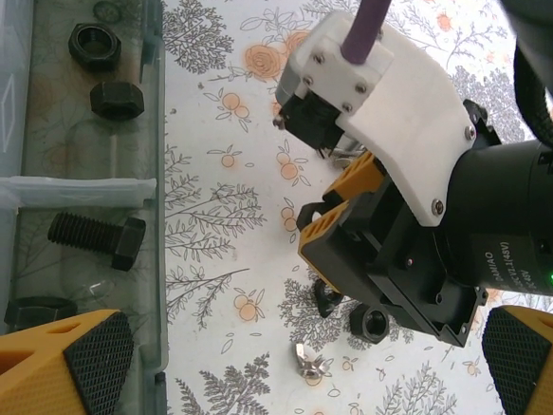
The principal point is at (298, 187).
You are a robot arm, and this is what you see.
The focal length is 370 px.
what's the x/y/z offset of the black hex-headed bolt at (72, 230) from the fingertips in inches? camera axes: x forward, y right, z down (3.3, -4.3, -0.6)
